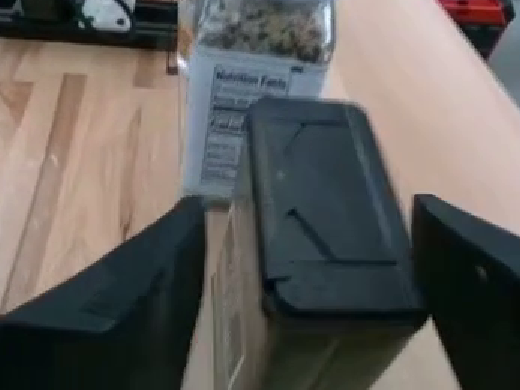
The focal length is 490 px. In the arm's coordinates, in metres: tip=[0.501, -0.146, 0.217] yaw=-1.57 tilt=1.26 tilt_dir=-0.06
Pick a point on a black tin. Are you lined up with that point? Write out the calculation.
Black tin: at (324, 216)
Going straight down, the gripper lands at: (314, 217)
Gap right in the picture ≈ -0.002 m
Gap up in the picture ≈ -0.010 m
Picture right, in the arm's axes = (cos(yaw), sin(yaw)) = (cos(-1.57), sin(-1.57)) = (0.001, -1.000)
Picture up, in the arm's axes = (-sin(yaw), cos(yaw)) = (1.000, 0.001)
Move = gap right × picture right + gap up × picture up = -0.002 × (0.001, -1.000) + (-0.010) × (1.000, 0.001) = (-0.010, 0.002) m
Goal = tip + move = (0.501, -0.146) + (-0.010, 0.002) = (0.491, -0.144) m
Distance to move = √((-0.010)² + 0.002²) = 0.010 m
Lined up (within 0.02 m)? 0.010 < 0.02, so yes
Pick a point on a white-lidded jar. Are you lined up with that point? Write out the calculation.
White-lidded jar: at (257, 29)
Going straight down, the gripper lands at: (314, 217)
Gap right in the picture ≈ -0.017 m
Gap up in the picture ≈ 0.052 m
Picture right, in the arm's axes = (cos(yaw), sin(yaw)) = (cos(-1.57), sin(-1.57)) = (0.001, -1.000)
Picture up, in the arm's axes = (-sin(yaw), cos(yaw)) = (1.000, 0.001)
Move = gap right × picture right + gap up × picture up = -0.017 × (0.001, -1.000) + 0.052 × (1.000, 0.001) = (0.052, 0.017) m
Goal = tip + move = (0.501, -0.146) + (0.052, 0.017) = (0.553, -0.129) m
Distance to move = √(0.052² + 0.017²) = 0.055 m
Lined up (within 0.02 m)? 0.055 ≥ 0.02, so no
